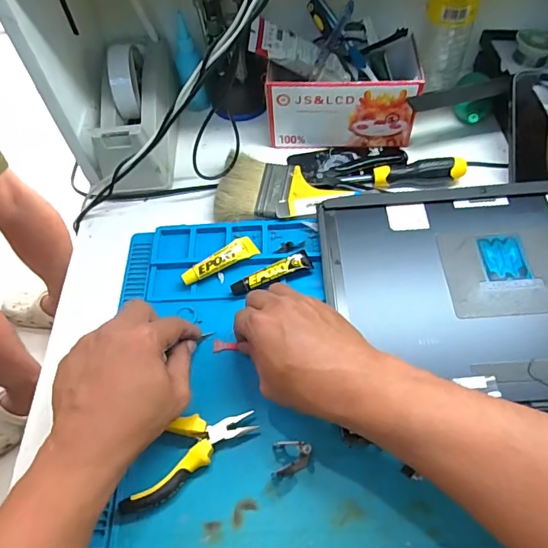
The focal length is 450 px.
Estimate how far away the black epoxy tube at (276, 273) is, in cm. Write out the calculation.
Endpoints: (231, 290), (309, 258)
Actual size ≈ 8.7 cm
Size in the image = √((309 - 231)² + (290 - 258)²) = 84 px
Depth = focal length × actual size / size in the image = 450 × 8.7 / 84 = 46.6 cm
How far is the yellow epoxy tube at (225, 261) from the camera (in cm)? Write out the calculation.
Endpoints: (181, 278), (255, 244)
Actual size ≈ 8.6 cm
Size in the image = √((255 - 181)² + (278 - 244)²) = 81 px
Depth = focal length × actual size / size in the image = 450 × 8.6 / 81 = 47.8 cm
